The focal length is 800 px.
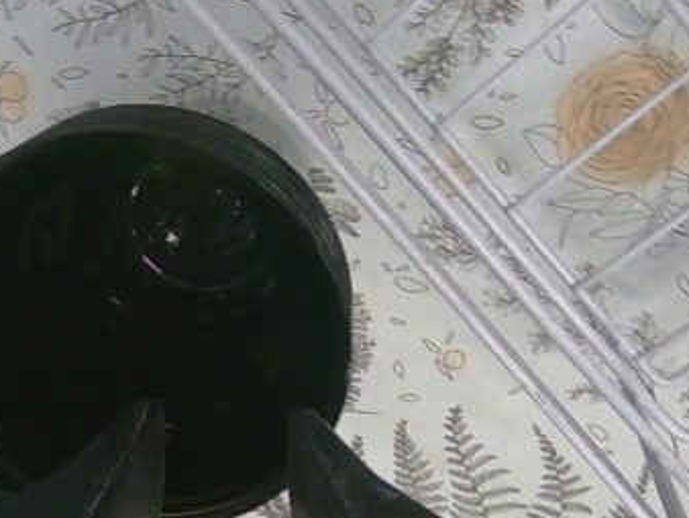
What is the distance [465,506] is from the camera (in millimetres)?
307

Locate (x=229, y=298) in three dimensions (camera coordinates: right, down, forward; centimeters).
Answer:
(-3.3, 1.1, 22.9)

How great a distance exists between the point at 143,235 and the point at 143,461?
0.132m

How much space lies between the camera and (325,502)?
0.096m

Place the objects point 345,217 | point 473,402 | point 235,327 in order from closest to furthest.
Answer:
point 235,327 < point 345,217 < point 473,402

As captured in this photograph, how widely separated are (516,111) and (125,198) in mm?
121

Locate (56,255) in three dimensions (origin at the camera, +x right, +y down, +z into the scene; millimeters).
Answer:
(-74, -1, 198)

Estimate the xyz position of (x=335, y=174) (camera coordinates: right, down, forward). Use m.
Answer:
(-0.004, -0.027, 0.262)

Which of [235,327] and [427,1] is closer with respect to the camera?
[235,327]

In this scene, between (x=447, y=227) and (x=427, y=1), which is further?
(x=447, y=227)

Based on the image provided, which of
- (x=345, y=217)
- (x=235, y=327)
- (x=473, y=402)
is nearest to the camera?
(x=235, y=327)

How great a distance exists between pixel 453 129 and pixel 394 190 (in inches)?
1.02

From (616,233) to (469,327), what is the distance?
0.179 feet

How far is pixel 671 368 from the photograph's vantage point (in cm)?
28.7

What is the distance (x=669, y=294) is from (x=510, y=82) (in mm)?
88

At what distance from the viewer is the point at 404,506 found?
0.311 feet

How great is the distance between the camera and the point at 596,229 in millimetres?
269

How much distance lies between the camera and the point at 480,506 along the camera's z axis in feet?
1.005

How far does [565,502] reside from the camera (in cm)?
30.5

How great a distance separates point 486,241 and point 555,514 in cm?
11.3

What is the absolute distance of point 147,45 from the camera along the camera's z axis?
249mm

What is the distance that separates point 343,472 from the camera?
106 mm

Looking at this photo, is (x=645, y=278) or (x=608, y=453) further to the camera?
(x=608, y=453)
